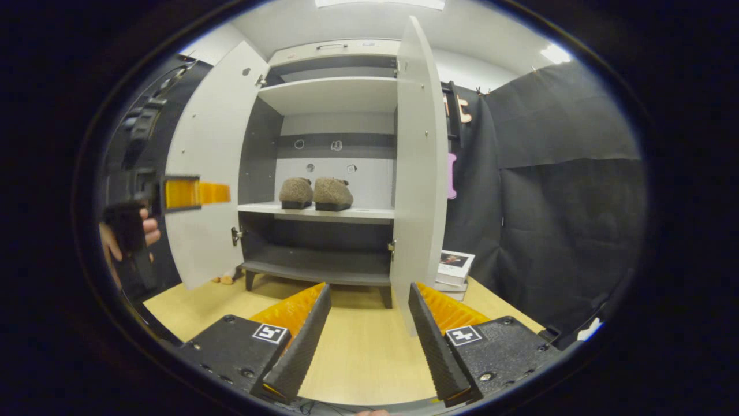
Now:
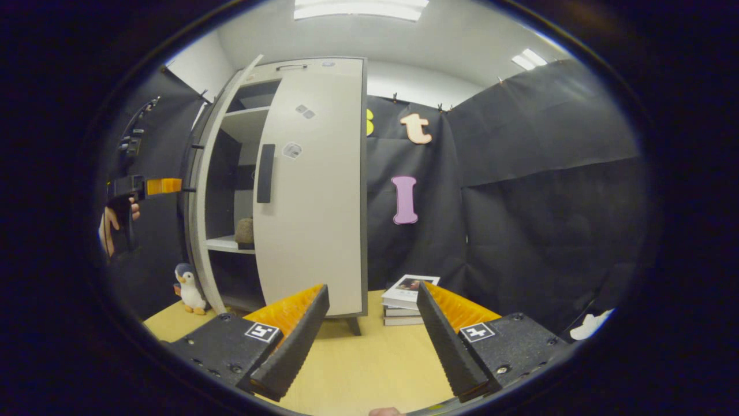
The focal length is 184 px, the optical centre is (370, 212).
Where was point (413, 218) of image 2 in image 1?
[452, 195]
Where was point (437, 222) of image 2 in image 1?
[475, 201]
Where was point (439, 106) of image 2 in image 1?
[477, 89]
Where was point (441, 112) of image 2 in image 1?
[480, 94]
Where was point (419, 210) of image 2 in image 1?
[458, 187]
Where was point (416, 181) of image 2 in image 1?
[456, 158]
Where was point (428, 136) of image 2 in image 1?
[468, 116]
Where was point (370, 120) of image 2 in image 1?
hidden
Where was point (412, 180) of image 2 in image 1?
[452, 157]
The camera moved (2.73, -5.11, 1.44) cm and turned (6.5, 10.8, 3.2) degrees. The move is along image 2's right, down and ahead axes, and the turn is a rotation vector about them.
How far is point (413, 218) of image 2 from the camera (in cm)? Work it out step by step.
In image 1: (452, 195)
Lens distortion: small
Without the rotation = (452, 195) rotated by (-6.5, -10.8, -3.2) degrees = (412, 213)
Disparity in y = 213 − 218 = -5 px, too small to triangulate
Depth by eye ≈ 100.1 cm
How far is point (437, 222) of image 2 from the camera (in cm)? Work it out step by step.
In image 1: (475, 201)
Lens distortion: too large to triangulate
Depth by eye ≈ 102.3 cm
